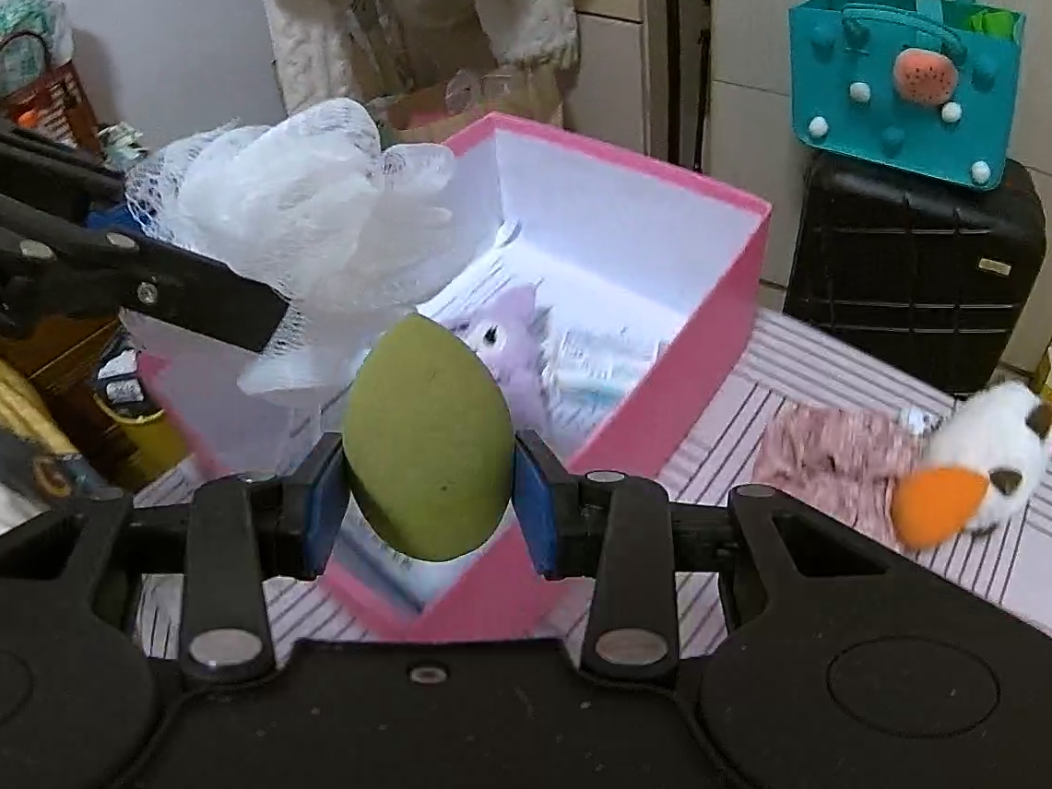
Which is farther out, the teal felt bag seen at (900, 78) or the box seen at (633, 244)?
the teal felt bag
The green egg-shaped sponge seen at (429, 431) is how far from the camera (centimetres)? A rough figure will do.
13 centimetres
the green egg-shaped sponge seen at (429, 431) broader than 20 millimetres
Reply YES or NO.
YES
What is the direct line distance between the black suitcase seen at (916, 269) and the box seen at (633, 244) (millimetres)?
583 millimetres
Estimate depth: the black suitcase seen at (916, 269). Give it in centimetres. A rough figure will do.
73 centimetres
